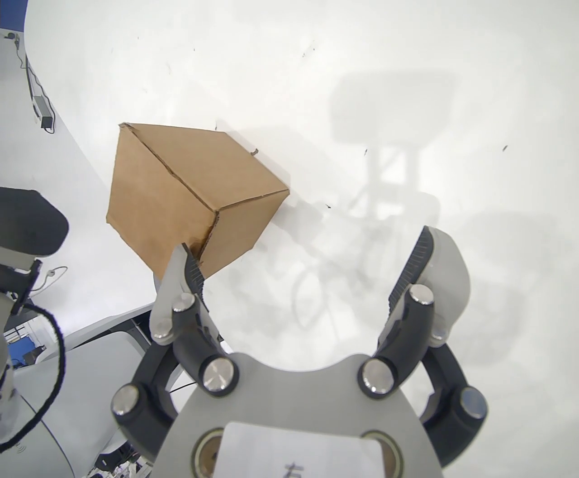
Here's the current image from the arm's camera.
deeper object, point (383, 267) vs the carton at (190, 189): Point (383, 267)
viewer distance to point (428, 453): 4.3 cm
farther one between point (342, 135) and point (223, 106): Point (223, 106)
point (201, 123) vs point (534, 341) nearer camera: Point (534, 341)
